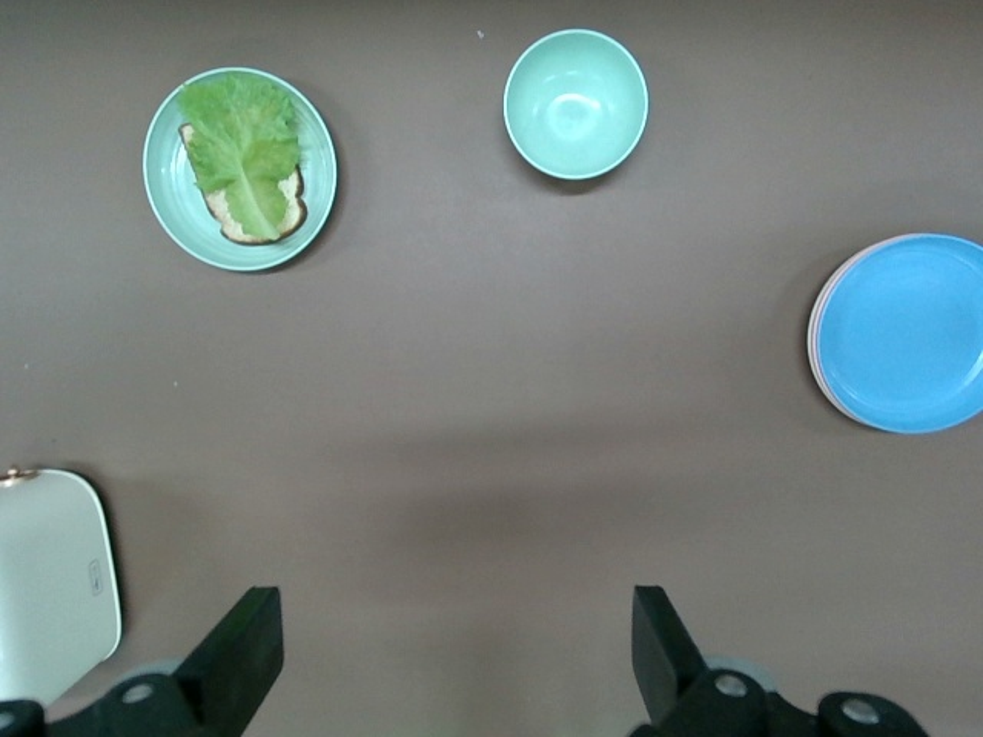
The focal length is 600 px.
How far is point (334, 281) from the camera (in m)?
0.63
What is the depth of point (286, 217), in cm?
60.3
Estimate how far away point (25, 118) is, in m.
0.62
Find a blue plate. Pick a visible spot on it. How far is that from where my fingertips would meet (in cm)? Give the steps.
Where the fingertips would meet: at (458, 600), depth ≈ 16.4 cm
Blue plate: at (896, 326), depth ≈ 60.9 cm
Forward = object depth - fingertip depth = 60.9 - 16.4 = 44.5 cm
Right of the fingertips ≈ 42.3 cm
Down from the fingertips ≈ -11.3 cm
Straight-line distance = √(forward² + right² + down²) = √(44.5² + 42.3² + (-11.3)²) = 62.4 cm
